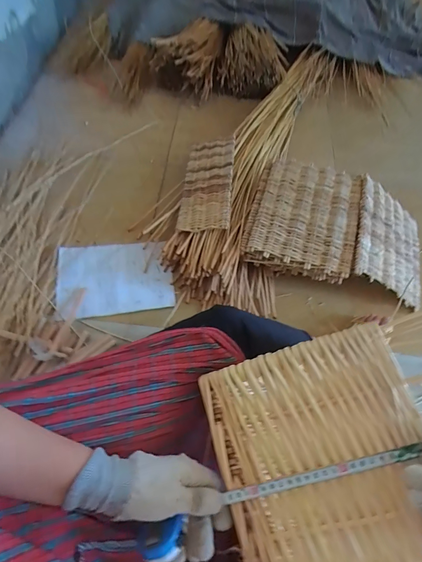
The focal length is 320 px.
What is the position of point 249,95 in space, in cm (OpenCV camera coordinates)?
(15.3, -73.0, 127.3)

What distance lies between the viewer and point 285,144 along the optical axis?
1115 millimetres

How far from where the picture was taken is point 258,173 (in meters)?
1.030

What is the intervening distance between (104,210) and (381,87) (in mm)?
1149

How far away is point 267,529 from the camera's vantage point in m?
0.352

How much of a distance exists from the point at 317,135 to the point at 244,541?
4.408 feet

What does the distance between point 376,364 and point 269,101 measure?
1.077 metres

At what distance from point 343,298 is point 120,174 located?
32.97 inches

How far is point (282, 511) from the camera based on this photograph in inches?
13.93

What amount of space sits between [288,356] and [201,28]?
4.883ft

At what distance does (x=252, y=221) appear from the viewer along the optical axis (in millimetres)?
876

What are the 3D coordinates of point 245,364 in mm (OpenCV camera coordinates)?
(44, 106, 409)

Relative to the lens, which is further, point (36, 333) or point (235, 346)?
point (36, 333)

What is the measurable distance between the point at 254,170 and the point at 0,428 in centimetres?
93.3

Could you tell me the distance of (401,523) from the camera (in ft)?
1.040

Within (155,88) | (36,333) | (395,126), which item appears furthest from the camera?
(155,88)

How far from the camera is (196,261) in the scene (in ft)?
2.792

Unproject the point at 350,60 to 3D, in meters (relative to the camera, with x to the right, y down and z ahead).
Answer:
(0.563, -0.890, 1.303)

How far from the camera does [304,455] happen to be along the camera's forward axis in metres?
0.361

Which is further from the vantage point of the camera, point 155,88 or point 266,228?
point 155,88

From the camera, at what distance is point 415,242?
3.141ft

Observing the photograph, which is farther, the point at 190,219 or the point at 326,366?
the point at 190,219

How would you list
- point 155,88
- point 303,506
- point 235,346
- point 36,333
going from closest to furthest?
point 303,506 < point 235,346 < point 36,333 < point 155,88
